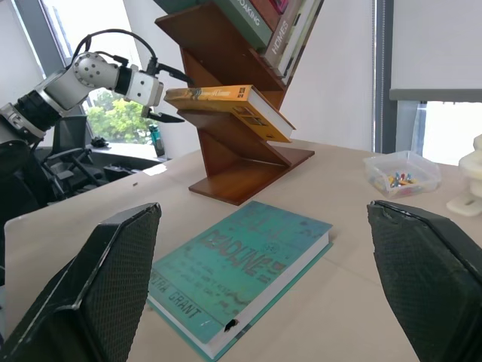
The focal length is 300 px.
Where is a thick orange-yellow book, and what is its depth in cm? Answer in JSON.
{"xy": [225, 102], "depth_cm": 47.5}
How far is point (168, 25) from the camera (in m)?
0.54
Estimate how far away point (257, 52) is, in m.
0.54
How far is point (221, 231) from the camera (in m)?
0.46
